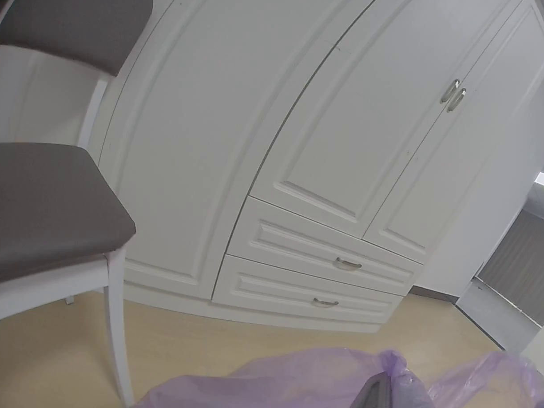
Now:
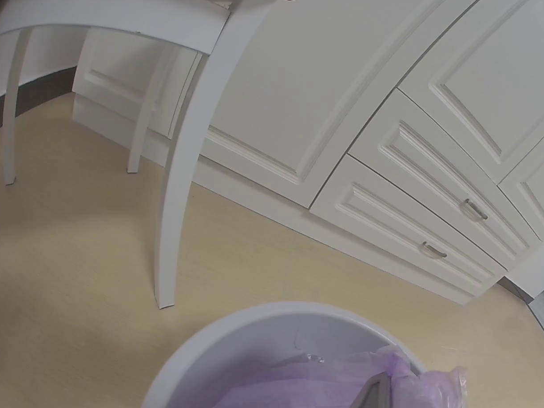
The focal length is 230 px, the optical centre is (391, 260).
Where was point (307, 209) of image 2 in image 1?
[210, 300]
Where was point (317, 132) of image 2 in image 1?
[198, 244]
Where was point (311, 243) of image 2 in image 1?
[222, 323]
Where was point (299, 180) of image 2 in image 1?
[196, 281]
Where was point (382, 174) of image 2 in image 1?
[259, 261]
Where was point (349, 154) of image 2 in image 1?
[228, 253]
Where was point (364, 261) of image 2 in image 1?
[271, 325]
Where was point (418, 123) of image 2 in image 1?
[274, 216]
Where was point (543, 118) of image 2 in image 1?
[386, 174]
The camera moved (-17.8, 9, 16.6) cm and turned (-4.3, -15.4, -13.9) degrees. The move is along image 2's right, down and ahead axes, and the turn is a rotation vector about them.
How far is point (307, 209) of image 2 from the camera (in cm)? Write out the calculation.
Same point in image 1: (210, 300)
Lens distortion: too large to triangulate
Depth: about 57.9 cm
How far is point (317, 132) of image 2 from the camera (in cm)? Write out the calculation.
Same point in image 1: (198, 244)
Lens distortion: too large to triangulate
Depth: about 45.4 cm
